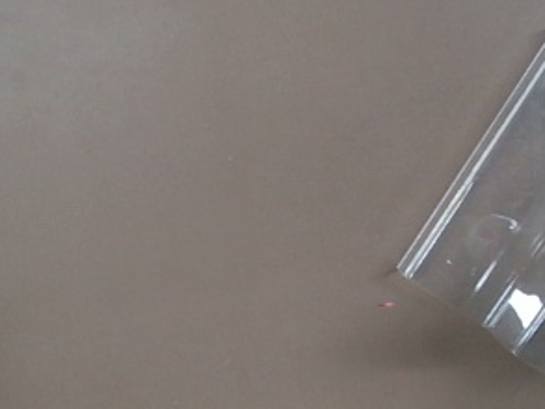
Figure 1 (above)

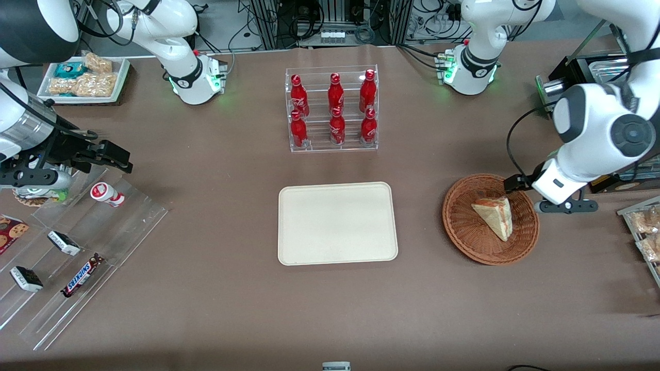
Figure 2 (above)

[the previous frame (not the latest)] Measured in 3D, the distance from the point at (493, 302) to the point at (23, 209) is 39.0 cm.
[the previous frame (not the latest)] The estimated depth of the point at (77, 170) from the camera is 59.3 cm.
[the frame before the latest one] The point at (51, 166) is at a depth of 59.2 cm.
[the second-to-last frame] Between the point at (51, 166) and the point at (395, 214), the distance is 28.0 cm.
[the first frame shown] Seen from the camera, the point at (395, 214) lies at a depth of 59.6 cm.
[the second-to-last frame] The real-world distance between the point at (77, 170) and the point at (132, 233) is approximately 6.8 cm.
